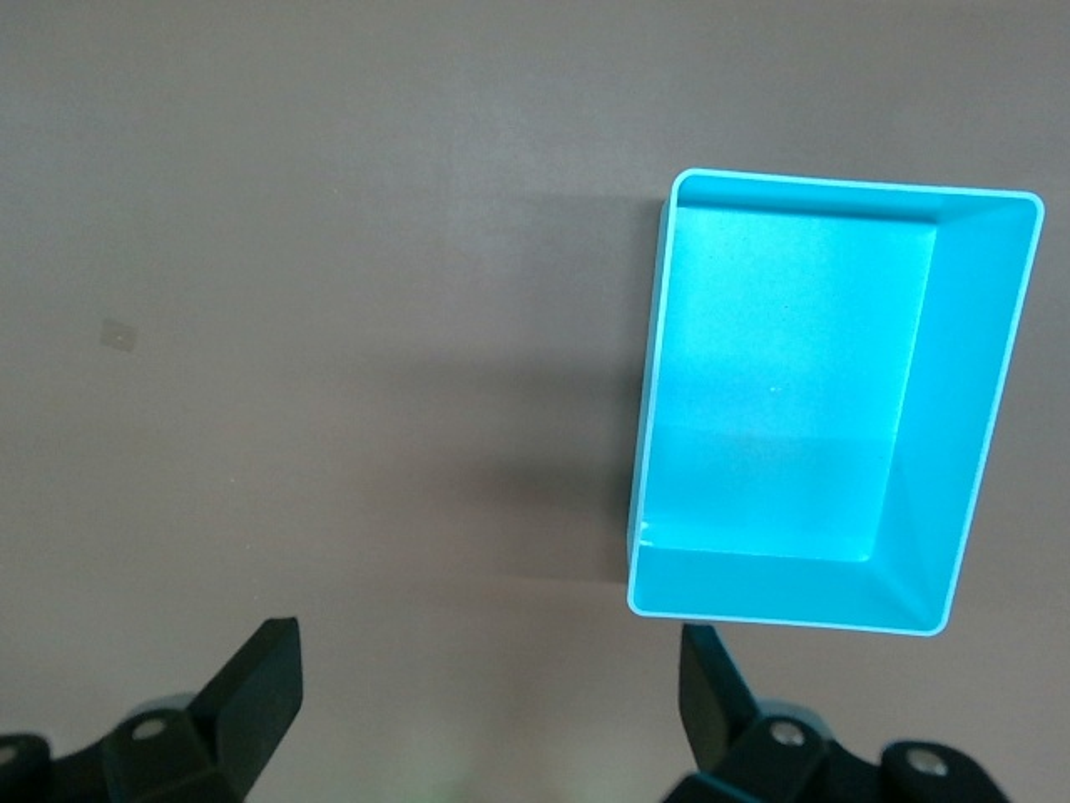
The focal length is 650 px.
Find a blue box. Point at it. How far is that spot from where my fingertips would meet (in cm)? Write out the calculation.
Where the fingertips would meet: pixel (496, 639), depth ≈ 16.4 cm
Blue box: pixel (833, 318), depth ≈ 53.6 cm
Forward = object depth − fingertip depth = 53.6 − 16.4 = 37.2 cm
Right of the fingertips ≈ 25.6 cm
Down from the fingertips ≈ -13.1 cm
Straight-line distance = √(forward² + right² + down²) = √(37.2² + 25.6² + (-13.1)²) = 47.0 cm
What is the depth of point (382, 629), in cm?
60.6
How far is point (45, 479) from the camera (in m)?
0.580
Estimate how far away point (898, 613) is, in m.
0.505
